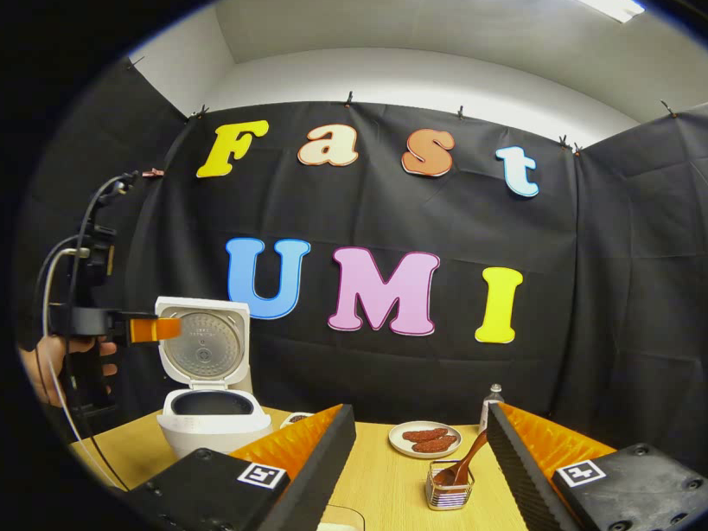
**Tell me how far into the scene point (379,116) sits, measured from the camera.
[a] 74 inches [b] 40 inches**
b

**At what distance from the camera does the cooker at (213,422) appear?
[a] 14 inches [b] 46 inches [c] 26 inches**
a

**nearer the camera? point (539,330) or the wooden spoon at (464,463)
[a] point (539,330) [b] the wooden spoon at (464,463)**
b

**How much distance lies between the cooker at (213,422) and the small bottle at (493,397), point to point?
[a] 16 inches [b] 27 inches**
b

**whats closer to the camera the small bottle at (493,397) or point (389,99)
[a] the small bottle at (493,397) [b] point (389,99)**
a

